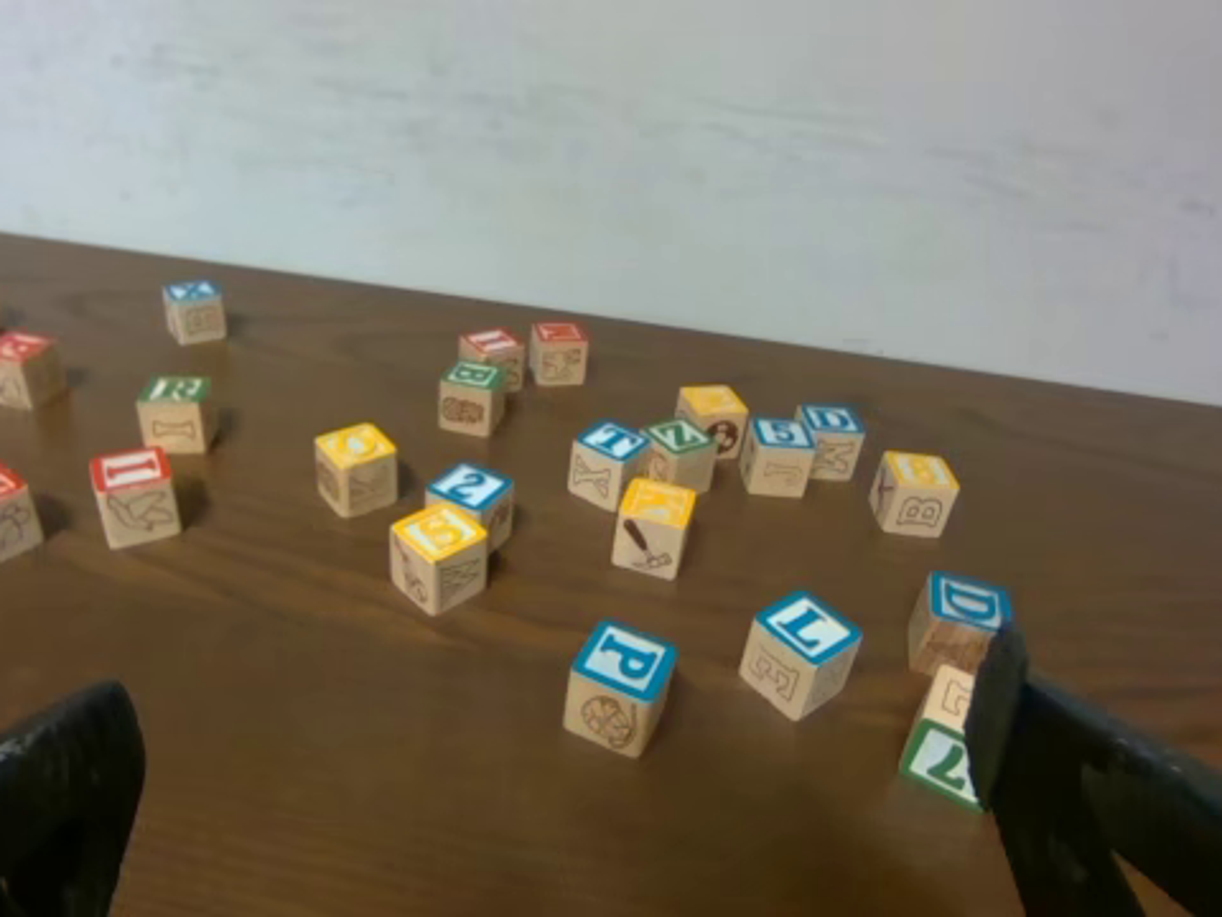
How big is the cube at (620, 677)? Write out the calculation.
True size ≈ 4.1 cm
Edge pixels: (596, 742), (638, 632)
Size in the image = √((638 − 596)² + (742 − 632)²) = 118 px
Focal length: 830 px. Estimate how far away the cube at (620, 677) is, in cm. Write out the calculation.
Depth = focal length × true size ÷ size in the image = 830 × 4.1 ÷ 118 = 28.8 cm
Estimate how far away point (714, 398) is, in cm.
46.1
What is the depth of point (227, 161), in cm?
61.2
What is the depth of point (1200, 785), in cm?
6.9
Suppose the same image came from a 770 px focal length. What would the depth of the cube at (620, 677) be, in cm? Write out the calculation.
Depth = focal length × true size ÷ size in the image = 770 × 4.1 ÷ 118 = 26.8 cm
